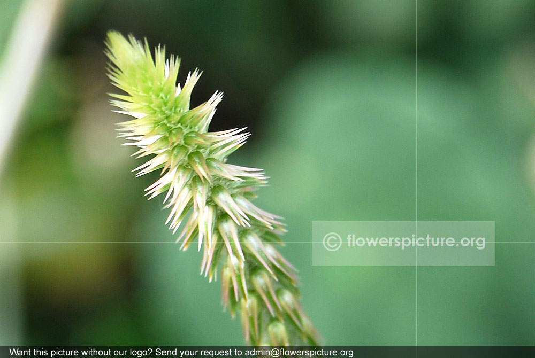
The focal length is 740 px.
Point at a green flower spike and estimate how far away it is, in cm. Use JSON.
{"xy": [208, 192], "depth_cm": 6.1}
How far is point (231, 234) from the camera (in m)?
0.061
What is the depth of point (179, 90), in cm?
6.2
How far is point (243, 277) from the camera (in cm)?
6.2
